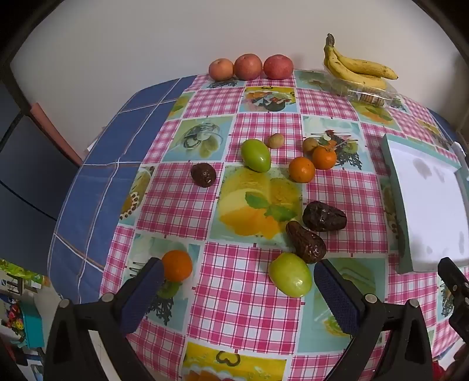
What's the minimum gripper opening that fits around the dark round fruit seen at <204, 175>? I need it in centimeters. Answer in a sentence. The real-world width of the dark round fruit seen at <204, 175> is close to 3.6 centimeters.
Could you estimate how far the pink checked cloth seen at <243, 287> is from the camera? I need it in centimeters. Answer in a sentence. The pink checked cloth seen at <243, 287> is at a depth of 18.9 centimeters.
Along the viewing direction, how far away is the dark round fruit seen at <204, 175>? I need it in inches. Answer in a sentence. From the viewpoint of this photo, the dark round fruit seen at <204, 175> is 9.2 inches away.
